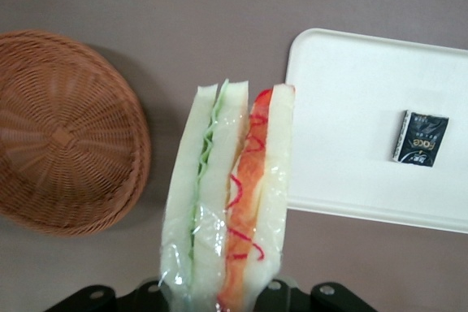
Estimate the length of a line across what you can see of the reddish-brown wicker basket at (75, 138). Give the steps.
Real size: about 27.9 cm
Opposite edges: (75, 41), (75, 235)
Size in the image = 235 - 41 = 194 px
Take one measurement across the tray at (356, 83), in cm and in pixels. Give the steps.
Real size: about 27.1 cm
Opposite edges: (391, 222), (415, 43)
Size in the image = sqrt((415 - 391)^2 + (222 - 43)^2) = 181 px
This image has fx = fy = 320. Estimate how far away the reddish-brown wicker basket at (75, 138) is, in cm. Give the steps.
Depth = focal length * real size / size in the image = 320 * 27.9 / 194 = 46.0 cm
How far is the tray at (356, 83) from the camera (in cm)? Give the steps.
Depth = focal length * real size / size in the image = 320 * 27.1 / 181 = 47.9 cm
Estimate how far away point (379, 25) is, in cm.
42.9
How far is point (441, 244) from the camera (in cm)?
51.5
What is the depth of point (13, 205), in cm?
48.3
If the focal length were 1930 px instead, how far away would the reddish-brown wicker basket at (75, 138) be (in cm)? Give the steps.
Depth = focal length * real size / size in the image = 1930 * 27.9 / 194 = 277.6 cm
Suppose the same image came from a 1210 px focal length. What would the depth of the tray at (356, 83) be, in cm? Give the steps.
Depth = focal length * real size / size in the image = 1210 * 27.1 / 181 = 181.2 cm
